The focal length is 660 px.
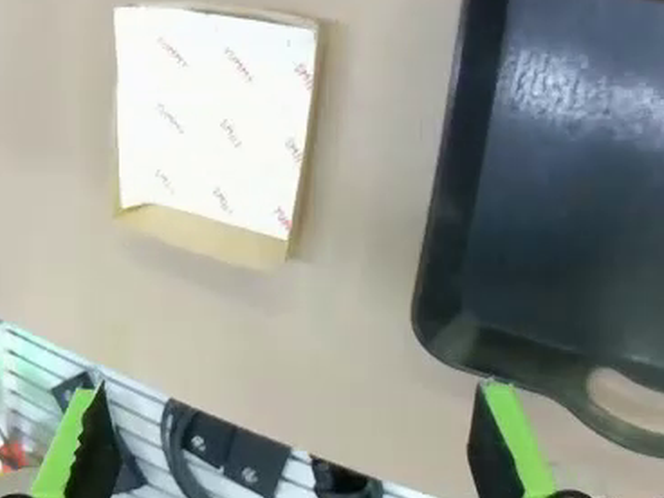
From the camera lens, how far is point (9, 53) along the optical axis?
1.458ft

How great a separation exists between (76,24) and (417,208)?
26.7 cm

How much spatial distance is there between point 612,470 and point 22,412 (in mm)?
691

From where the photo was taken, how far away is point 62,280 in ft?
1.551

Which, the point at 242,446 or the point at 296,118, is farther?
the point at 242,446

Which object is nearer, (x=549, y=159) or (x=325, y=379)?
(x=549, y=159)

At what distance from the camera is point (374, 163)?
358mm

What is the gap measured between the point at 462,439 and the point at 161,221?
0.230 metres

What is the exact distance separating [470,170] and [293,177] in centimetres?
10.4

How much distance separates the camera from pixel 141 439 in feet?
2.230

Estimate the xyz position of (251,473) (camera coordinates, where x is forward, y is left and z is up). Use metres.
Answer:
(0.619, 0.077, -0.223)

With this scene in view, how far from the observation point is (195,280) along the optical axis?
16.63 inches

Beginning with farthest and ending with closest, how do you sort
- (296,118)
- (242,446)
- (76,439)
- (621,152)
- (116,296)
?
(242,446) > (116,296) > (296,118) > (621,152) > (76,439)

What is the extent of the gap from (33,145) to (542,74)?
1.186ft

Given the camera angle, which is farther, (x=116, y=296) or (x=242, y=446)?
(x=242, y=446)

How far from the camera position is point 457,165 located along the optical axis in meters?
0.321

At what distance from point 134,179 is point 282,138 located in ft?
0.345

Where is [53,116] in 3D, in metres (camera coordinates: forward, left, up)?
(0.440, 0.202, 0.096)

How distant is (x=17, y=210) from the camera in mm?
477

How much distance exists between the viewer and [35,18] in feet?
1.402

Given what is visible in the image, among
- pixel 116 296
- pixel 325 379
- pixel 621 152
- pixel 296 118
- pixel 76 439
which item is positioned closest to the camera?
pixel 76 439

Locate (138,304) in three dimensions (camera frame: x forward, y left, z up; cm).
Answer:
(44.8, 13.6, -4.0)

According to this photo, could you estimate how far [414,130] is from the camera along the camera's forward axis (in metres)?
0.345
